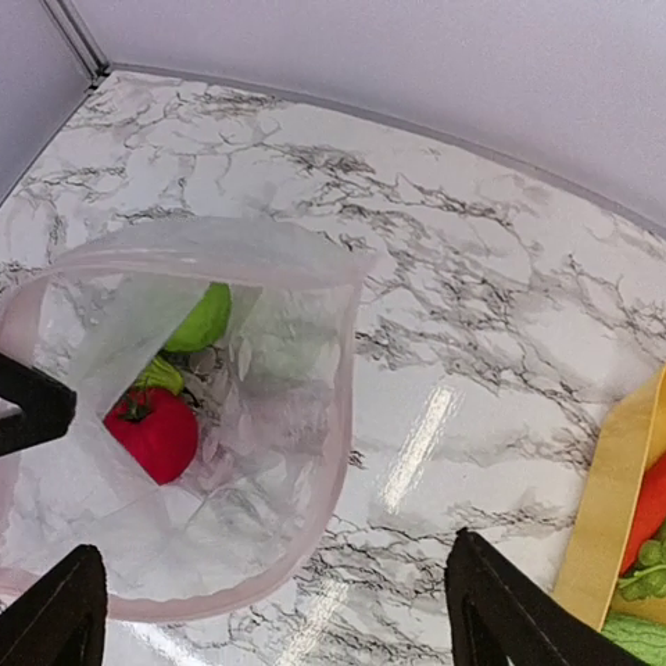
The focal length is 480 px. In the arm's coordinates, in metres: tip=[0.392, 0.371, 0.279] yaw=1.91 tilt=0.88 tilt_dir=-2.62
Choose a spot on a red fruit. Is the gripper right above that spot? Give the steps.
Red fruit: pixel (150, 422)
Spot straight below the gripper: (345, 535)
Error right in the image: about -0.129 m
Error up in the image: about 0.080 m
Image right, in the arm's axes = (cos(yaw), sin(yaw)) = (cos(1.91), sin(1.91)) = (-0.333, 0.943)
Image up, in the arm's axes = (-sin(yaw), cos(yaw)) = (-0.943, -0.333)
Move = error right * image right + error up * image up = -0.129 * (-0.333, 0.943) + 0.080 * (-0.943, -0.333) = (-0.032, -0.148) m
New position = tip + move = (0.392, 0.371) + (-0.032, -0.148) = (0.360, 0.223) m
Distance to move = sqrt((-0.032)^2 + (-0.148)^2) = 0.151 m
Lined up (within 0.02 m)? 0.151 >= 0.02, so no
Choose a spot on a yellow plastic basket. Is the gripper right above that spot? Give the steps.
Yellow plastic basket: pixel (650, 419)
Spot straight below the gripper: (345, 535)
Error right in the image: about 0.190 m
Error up in the image: about 0.044 m
Image right, in the arm's axes = (cos(yaw), sin(yaw)) = (cos(1.91), sin(1.91)) = (-0.333, 0.943)
Image up, in the arm's axes = (-sin(yaw), cos(yaw)) = (-0.943, -0.333)
Move = error right * image right + error up * image up = 0.190 * (-0.333, 0.943) + 0.044 * (-0.943, -0.333) = (-0.105, 0.165) m
New position = tip + move = (0.392, 0.371) + (-0.105, 0.165) = (0.287, 0.536) m
Distance to move = sqrt((-0.105)^2 + 0.165^2) = 0.196 m
Lined up (within 0.02 m)? 0.196 >= 0.02, so no
